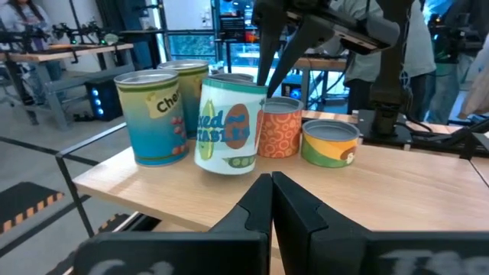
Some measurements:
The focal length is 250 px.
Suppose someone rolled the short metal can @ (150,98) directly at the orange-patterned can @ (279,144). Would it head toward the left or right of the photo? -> right
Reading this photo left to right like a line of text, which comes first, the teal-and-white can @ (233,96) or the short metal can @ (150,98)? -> the short metal can
